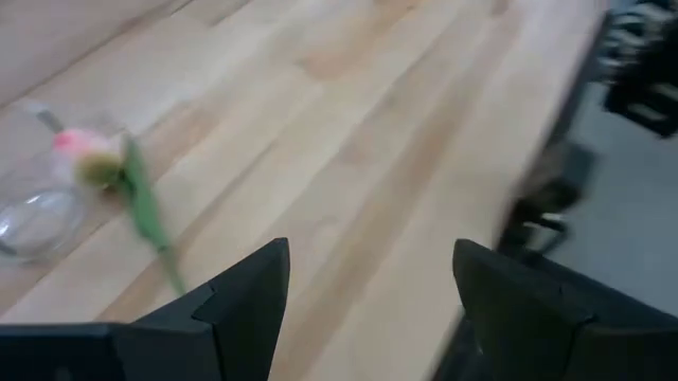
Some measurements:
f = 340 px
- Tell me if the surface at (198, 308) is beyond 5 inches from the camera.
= No.
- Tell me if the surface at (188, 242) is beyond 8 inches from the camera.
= Yes.
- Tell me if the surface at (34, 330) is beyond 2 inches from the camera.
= No.
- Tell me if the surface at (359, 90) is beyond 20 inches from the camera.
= No.
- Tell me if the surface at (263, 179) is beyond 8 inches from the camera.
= Yes.
